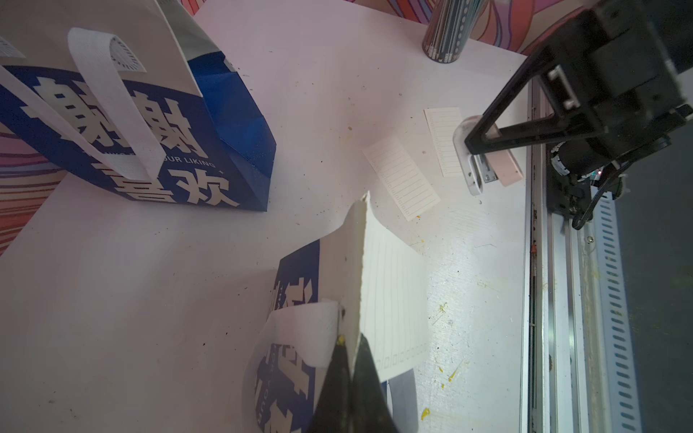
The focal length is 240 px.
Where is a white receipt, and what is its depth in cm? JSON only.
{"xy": [412, 193], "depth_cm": 39.8}
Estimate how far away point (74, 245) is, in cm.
33.2
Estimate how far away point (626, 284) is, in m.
0.371
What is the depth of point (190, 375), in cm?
29.2
